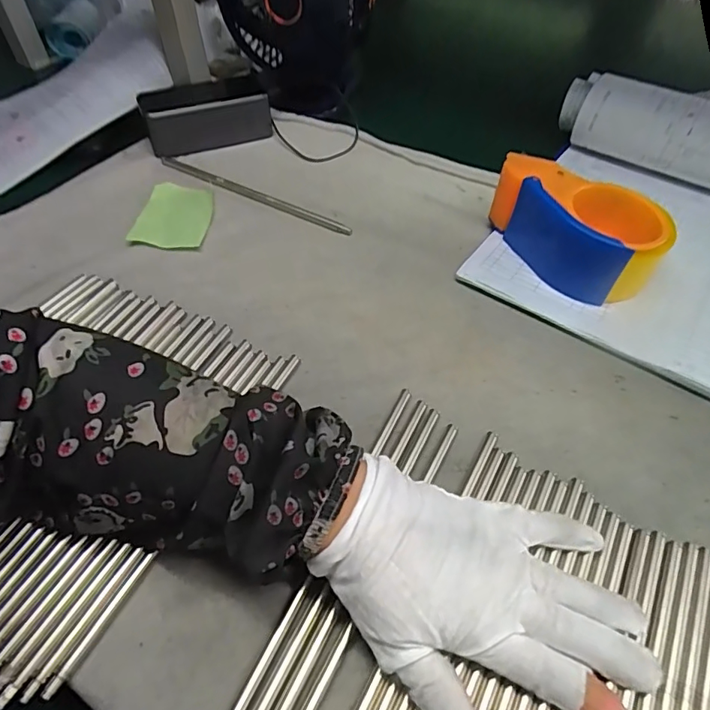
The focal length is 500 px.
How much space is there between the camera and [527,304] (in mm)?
409

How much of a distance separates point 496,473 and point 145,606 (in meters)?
0.212

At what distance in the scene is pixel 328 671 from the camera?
0.805ft

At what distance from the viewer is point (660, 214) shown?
38.9 cm

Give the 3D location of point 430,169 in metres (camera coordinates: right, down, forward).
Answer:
(0.082, -0.203, 0.547)

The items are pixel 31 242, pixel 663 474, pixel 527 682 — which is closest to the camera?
pixel 527 682

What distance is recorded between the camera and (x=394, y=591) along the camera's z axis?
228 mm

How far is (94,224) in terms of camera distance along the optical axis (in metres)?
0.459

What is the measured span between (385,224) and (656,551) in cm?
34.4

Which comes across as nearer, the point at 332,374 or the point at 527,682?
the point at 527,682

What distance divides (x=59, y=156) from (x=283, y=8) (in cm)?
28.4

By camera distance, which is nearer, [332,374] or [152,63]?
[332,374]

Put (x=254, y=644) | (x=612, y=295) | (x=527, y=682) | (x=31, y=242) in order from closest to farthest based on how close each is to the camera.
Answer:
(x=527, y=682) → (x=254, y=644) → (x=612, y=295) → (x=31, y=242)

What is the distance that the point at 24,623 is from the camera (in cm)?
25.4

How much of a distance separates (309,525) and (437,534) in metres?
0.065

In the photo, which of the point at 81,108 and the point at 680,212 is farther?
the point at 81,108

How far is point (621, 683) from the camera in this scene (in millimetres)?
236

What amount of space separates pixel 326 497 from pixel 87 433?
10.9cm

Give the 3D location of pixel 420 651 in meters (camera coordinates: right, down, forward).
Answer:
(0.029, 0.133, 0.225)

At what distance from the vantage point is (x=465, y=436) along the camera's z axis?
1.084 ft

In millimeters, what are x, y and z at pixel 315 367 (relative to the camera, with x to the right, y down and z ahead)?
(-29, 9, 368)

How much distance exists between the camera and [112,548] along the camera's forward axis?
0.276 meters

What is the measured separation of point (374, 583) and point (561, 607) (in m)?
0.098
